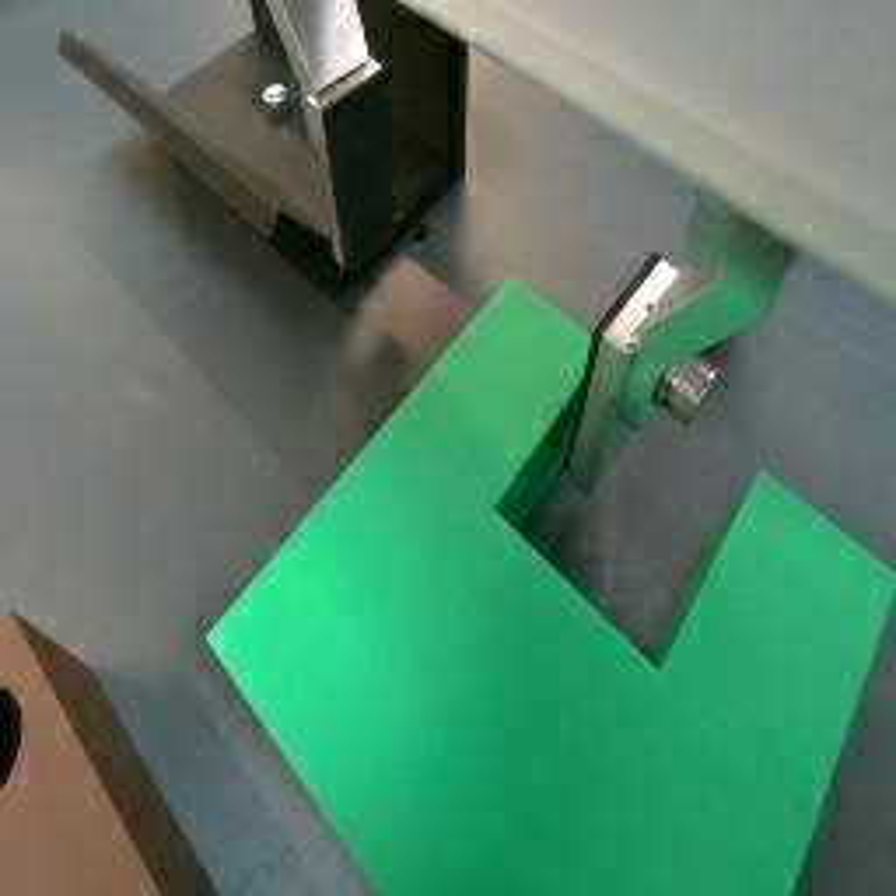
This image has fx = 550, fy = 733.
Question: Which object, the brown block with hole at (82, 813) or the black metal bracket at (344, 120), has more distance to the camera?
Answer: the black metal bracket

